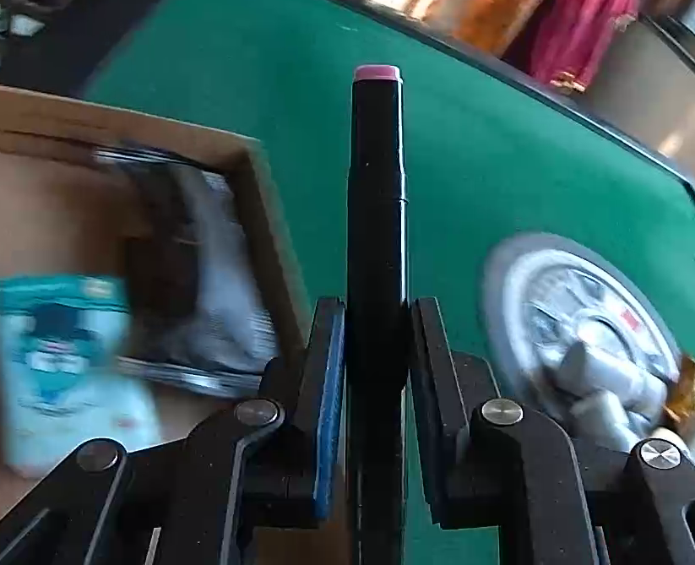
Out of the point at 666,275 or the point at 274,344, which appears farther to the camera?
the point at 666,275

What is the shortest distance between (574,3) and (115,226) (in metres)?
1.24

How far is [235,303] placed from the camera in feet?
0.66

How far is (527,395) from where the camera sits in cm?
30.0

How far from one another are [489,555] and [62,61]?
0.38 meters

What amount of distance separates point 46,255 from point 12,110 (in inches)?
2.84

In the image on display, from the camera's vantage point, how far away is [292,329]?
220 millimetres

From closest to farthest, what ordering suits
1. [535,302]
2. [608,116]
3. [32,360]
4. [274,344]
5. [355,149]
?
[355,149] < [32,360] < [274,344] < [535,302] < [608,116]

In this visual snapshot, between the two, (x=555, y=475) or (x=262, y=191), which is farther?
(x=262, y=191)

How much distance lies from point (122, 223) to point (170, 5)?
259mm

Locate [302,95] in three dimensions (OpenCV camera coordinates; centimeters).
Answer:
(-3.6, -14.6, 39.1)

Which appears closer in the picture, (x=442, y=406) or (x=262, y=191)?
(x=442, y=406)

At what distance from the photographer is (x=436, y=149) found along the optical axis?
430 millimetres

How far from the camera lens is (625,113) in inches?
68.65

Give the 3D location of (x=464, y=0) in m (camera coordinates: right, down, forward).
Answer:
(0.294, -0.698, 1.142)

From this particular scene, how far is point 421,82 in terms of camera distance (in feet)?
1.65

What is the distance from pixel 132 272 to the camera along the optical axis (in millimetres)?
220

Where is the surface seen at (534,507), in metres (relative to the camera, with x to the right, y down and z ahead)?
(0.025, 0.032, 0.065)

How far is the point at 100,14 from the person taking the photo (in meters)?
0.34

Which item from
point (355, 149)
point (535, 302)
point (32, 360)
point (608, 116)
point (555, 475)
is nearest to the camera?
point (555, 475)

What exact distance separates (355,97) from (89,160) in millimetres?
179

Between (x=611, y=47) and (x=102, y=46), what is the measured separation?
6.941ft

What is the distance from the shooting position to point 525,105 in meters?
0.60
